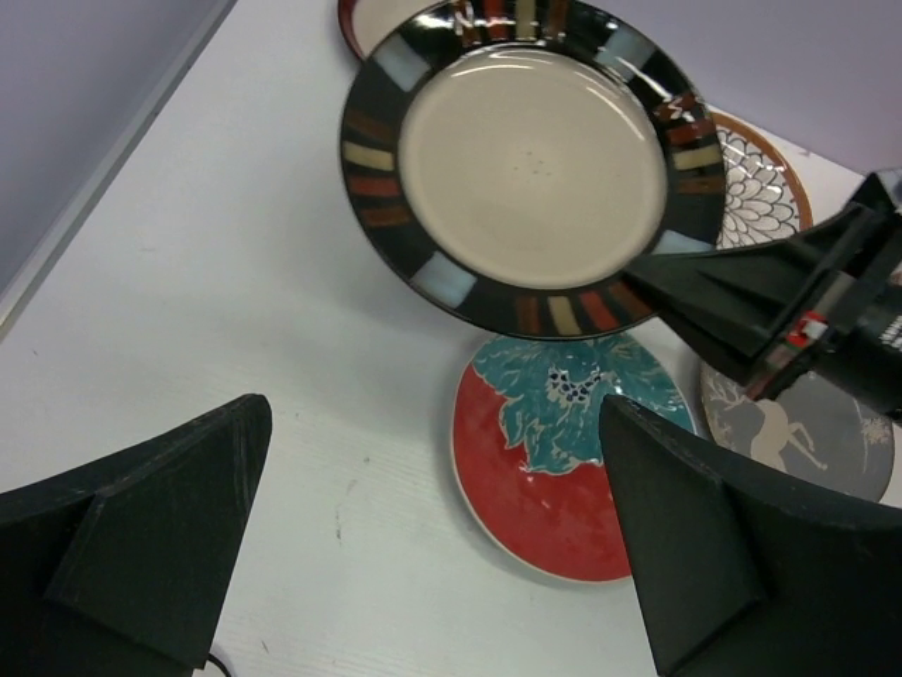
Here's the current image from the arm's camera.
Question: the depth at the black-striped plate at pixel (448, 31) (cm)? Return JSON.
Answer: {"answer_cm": 31.2}

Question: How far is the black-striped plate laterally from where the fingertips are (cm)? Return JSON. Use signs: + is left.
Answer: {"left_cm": -0.3}

